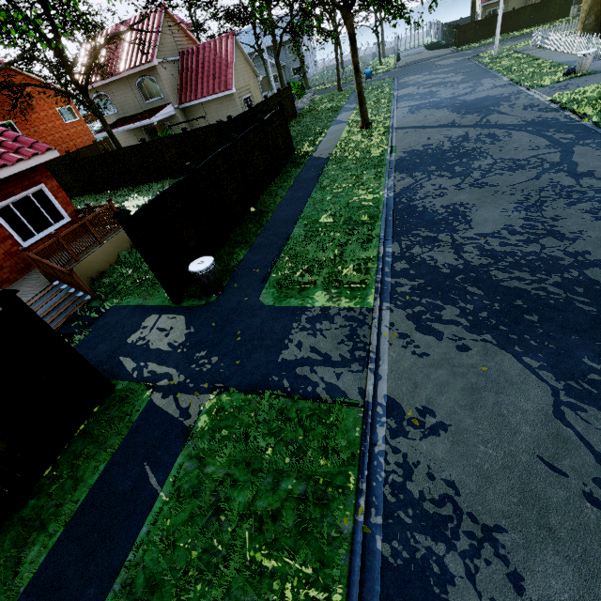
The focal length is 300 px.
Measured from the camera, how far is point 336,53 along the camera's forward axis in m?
30.8

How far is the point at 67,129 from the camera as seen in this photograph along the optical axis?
32.1 m

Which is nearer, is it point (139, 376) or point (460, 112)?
point (139, 376)

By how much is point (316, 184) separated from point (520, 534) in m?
12.0

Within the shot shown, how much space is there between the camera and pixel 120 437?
5250mm

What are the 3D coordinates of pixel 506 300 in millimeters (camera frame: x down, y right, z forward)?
(9, 3850, 5613)

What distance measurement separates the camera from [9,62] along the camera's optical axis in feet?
74.5

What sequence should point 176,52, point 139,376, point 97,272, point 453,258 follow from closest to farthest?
point 139,376 < point 453,258 < point 97,272 < point 176,52

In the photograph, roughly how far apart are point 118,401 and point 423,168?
476 inches

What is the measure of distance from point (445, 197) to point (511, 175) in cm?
218

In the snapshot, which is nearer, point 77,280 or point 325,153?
point 77,280

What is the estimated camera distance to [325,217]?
10.0 metres

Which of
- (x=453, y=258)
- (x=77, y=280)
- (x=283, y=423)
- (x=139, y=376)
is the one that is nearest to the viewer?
(x=283, y=423)

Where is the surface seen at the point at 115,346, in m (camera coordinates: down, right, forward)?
(1.10, -4.37, 7.12)

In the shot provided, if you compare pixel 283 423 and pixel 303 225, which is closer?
pixel 283 423

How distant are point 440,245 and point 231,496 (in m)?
6.83

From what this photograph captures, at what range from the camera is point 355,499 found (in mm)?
3822

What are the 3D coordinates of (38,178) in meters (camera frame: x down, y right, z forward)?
(-4.25, -9.17, 10.50)

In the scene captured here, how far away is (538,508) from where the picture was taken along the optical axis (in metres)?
3.32

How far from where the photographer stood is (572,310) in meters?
5.11

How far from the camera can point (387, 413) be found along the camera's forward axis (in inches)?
180

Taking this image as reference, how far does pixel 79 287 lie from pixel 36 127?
32572mm

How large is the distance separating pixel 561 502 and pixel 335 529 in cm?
252
